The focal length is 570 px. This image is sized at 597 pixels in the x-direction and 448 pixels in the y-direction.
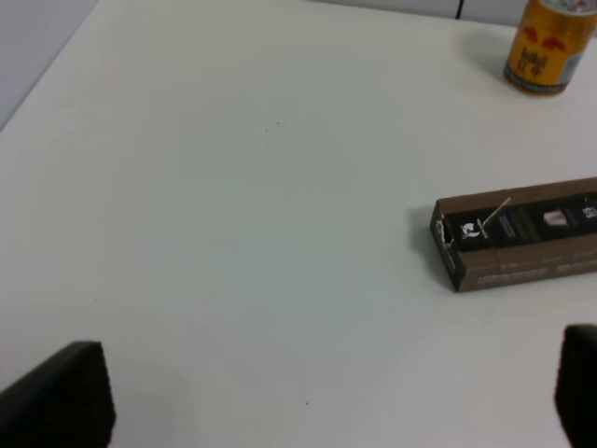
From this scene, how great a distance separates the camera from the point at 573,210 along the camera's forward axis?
428 mm

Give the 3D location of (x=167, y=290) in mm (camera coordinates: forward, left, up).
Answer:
(409, 93, -50)

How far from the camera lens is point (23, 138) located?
506mm

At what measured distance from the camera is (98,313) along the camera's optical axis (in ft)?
1.295

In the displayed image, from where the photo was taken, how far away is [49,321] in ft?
1.277

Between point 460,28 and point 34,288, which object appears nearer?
point 34,288

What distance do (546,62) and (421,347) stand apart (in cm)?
31.1

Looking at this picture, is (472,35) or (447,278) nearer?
(447,278)

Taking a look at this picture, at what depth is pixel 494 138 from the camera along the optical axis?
0.533 m

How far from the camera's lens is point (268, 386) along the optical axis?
36.6 centimetres

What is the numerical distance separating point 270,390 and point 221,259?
0.110 meters

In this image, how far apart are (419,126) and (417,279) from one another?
0.585 ft

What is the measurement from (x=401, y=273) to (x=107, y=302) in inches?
8.44

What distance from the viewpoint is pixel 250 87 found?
56.8 centimetres

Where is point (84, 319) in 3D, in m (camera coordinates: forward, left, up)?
(0.391, 0.145, -0.067)

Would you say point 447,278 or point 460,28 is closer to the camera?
point 447,278

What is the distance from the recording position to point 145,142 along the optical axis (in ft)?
1.672

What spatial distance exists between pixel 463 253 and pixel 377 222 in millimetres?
80

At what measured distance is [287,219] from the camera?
45.8cm

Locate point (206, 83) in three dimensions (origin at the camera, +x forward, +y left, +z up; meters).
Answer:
(0.568, 0.090, 0.137)

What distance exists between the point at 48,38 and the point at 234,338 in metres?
0.378
